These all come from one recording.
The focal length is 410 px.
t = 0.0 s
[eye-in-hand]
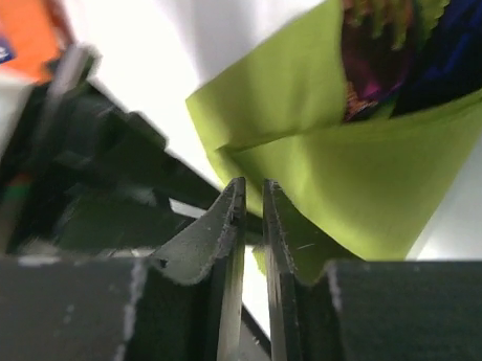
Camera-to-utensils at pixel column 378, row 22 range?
About 108mm.
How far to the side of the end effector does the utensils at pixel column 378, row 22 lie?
Right: 33mm.
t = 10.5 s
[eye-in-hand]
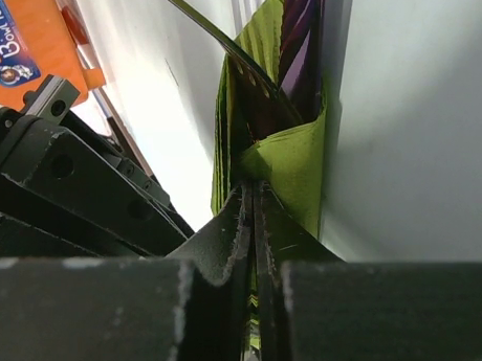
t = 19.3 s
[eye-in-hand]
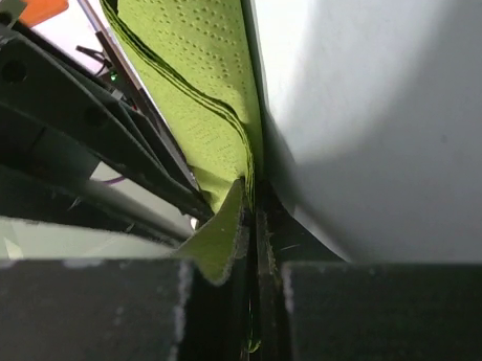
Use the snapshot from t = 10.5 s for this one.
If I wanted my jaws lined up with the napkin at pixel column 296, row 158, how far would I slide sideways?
Right: 11mm.
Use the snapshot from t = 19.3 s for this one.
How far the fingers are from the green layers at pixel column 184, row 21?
About 70mm.
